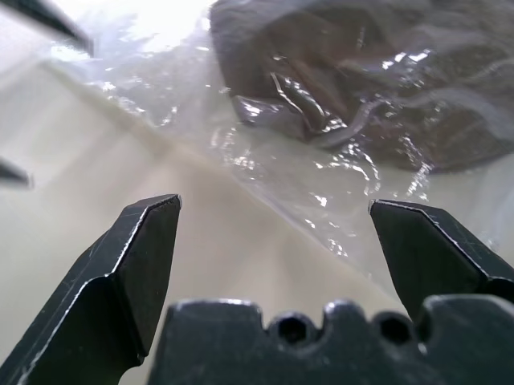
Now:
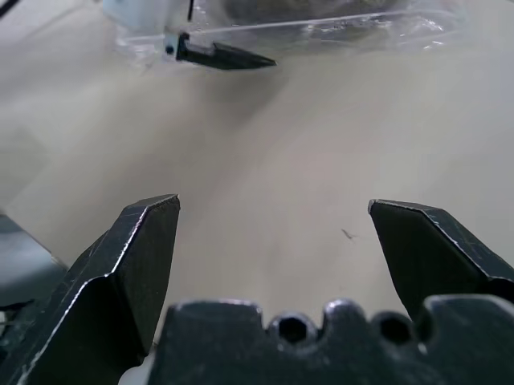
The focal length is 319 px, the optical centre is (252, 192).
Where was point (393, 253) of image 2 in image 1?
on the gripper
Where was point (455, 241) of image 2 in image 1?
on the gripper
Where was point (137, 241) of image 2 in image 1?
on the gripper
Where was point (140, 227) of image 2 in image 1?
on the gripper
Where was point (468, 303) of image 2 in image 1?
on the gripper
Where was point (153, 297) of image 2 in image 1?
on the gripper
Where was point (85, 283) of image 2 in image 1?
on the gripper
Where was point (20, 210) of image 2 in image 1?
out of view
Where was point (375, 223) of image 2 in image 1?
on the gripper
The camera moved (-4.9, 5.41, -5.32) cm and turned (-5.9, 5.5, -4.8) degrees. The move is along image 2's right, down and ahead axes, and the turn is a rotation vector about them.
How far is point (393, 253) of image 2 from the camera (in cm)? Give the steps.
In image 1: it moves with the camera, so can't triangulate
Depth by eye ~ 8.8 cm
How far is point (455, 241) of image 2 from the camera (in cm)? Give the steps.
In image 1: it moves with the camera, so can't triangulate
Depth by eye ~ 6.5 cm
